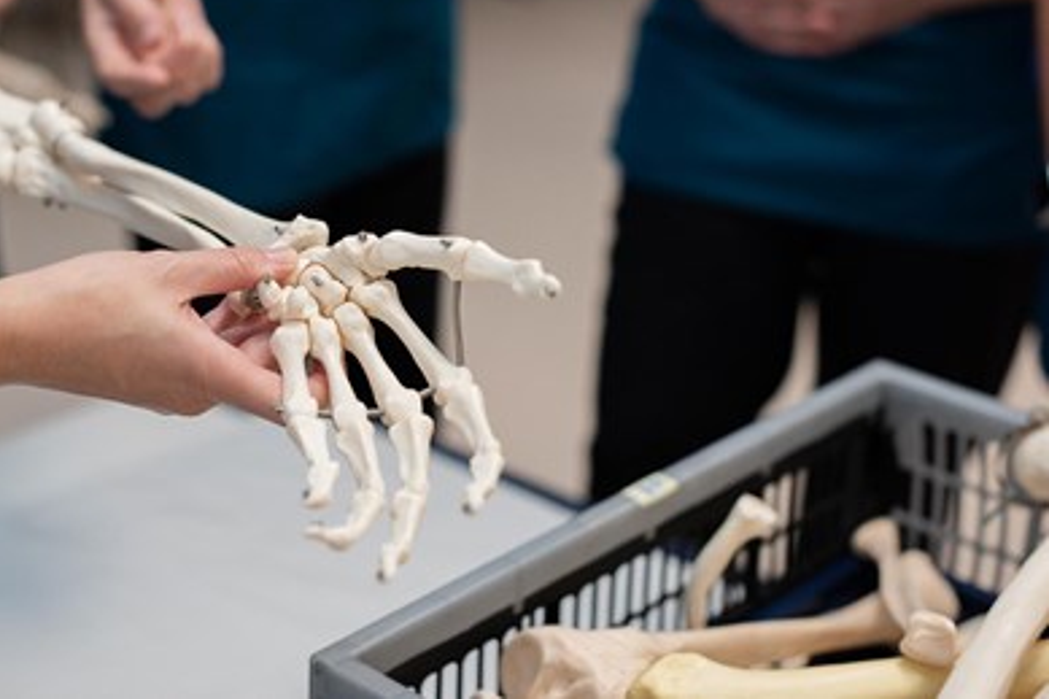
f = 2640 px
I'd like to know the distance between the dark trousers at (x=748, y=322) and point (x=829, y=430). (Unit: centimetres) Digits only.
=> 46
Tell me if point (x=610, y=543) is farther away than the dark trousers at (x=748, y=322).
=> nope
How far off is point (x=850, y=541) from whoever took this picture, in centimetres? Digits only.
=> 187
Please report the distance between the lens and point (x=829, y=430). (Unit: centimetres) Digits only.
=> 182
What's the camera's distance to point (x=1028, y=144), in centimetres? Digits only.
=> 222
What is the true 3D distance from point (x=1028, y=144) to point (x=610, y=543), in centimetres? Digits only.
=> 74
